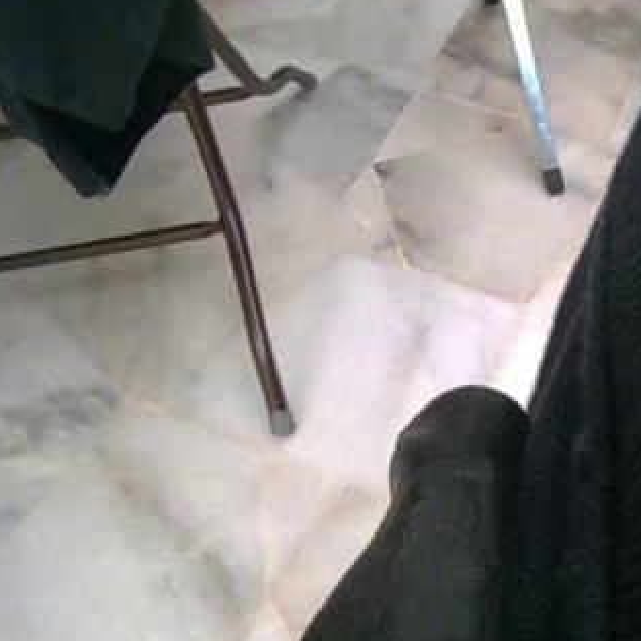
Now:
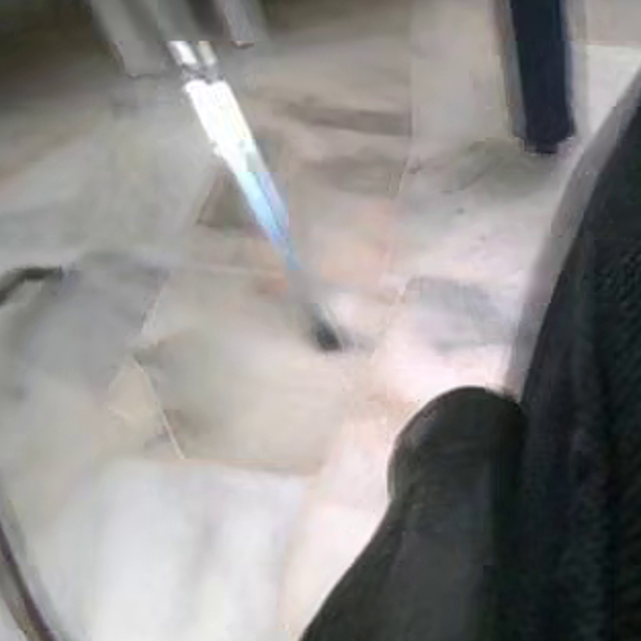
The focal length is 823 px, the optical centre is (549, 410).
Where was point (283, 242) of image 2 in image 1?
[529, 86]
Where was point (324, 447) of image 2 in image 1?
[536, 280]
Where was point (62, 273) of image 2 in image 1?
[317, 82]
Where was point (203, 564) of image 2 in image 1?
[414, 361]
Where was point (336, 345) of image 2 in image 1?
[561, 189]
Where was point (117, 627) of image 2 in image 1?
[333, 400]
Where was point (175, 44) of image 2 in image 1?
out of view
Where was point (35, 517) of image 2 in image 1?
[274, 292]
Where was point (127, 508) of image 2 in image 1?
[353, 300]
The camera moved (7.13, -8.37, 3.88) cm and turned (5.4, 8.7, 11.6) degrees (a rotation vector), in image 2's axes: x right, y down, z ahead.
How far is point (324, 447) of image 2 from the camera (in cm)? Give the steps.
In image 1: (536, 280)
Lens distortion: small
Without the rotation = (536, 280) rotated by (-5.4, -8.7, -11.6) degrees = (393, 375)
Disparity in y = 375 - 447 = -72 px
Pixels from centre = 375 - 410 = -35 px
Depth = (focal length · move down - pixels from centre · move ahead) / disparity = (823 · (-8.37) - (-35) · 3.88) / (-72) = (-6888.51 - (-135.8)) / (-72) = -6752.71 / (-72) = 93.8 cm
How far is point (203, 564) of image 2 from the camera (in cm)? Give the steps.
In image 1: (414, 361)
Lens distortion: small
Without the rotation = (414, 361) rotated by (-5.4, -8.7, -11.6) degrees = (283, 480)
Disparity in y = 480 - 564 = -84 px
Pixels from centre = 480 - 410 = 70 px
Depth = (focal length · move down - pixels from centre · move ahead) / disparity = (823 · (-8.37) - 70 · 3.88) / (-84) = (-6888.51 - 271.6) / (-84) = -7160.11 / (-84) = 85.2 cm
